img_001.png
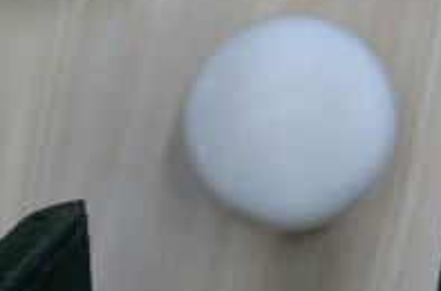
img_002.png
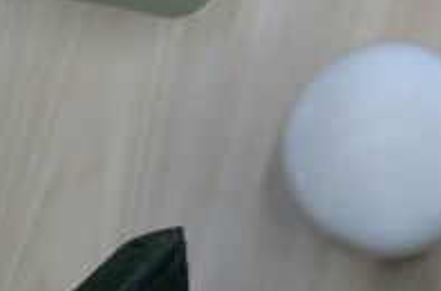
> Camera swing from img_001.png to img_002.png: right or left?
left
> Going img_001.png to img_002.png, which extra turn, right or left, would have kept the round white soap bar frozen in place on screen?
right
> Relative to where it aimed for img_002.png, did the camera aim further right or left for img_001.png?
right
